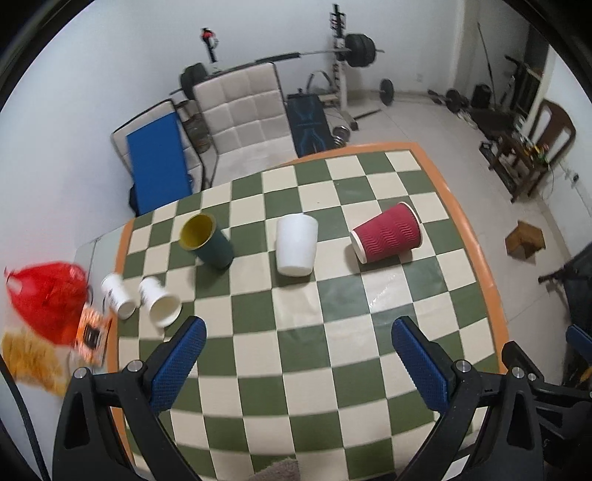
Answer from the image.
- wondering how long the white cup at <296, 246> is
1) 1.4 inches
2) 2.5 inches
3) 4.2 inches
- 3)
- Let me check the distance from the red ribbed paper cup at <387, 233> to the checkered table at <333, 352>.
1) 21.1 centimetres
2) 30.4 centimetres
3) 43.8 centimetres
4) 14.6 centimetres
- 1)
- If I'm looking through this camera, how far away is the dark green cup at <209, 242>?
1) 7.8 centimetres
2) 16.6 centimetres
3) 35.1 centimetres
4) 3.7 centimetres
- 3)
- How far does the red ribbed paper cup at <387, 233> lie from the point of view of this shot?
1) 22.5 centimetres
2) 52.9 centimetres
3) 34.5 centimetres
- 3)
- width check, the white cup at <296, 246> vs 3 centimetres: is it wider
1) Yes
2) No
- 1)
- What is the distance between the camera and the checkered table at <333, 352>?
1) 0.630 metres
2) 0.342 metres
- 2)
